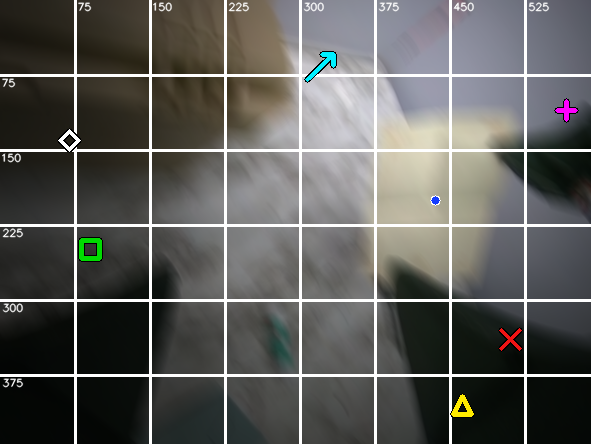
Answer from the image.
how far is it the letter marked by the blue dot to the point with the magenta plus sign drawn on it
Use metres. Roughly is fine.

I get 0.46 m.

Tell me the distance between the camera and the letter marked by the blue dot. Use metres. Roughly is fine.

I'd say 0.40 m.

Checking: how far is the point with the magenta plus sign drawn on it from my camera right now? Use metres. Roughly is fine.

Close to 0.65 m.

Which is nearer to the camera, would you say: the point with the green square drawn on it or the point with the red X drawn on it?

The closer one is the point with the red X drawn on it.

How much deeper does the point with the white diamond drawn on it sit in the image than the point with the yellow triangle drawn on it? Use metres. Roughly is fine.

0.21 m farther.

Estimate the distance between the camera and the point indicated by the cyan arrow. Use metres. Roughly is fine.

About 0.73 m.

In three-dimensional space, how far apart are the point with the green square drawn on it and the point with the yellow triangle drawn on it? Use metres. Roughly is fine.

Approximately 0.36 m.

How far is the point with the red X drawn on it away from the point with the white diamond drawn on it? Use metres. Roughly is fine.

I get 0.33 m.

